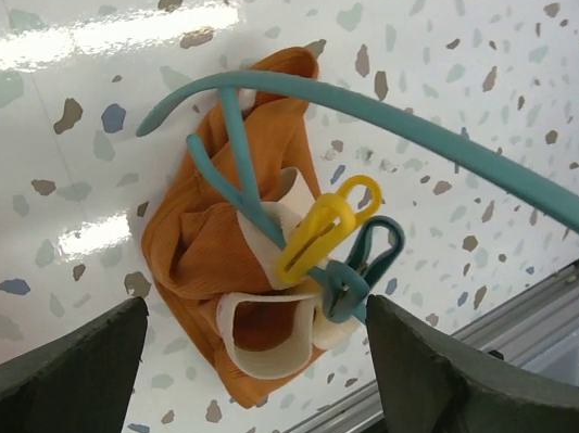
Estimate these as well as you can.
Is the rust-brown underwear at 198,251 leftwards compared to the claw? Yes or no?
yes
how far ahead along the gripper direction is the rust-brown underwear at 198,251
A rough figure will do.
~61 mm
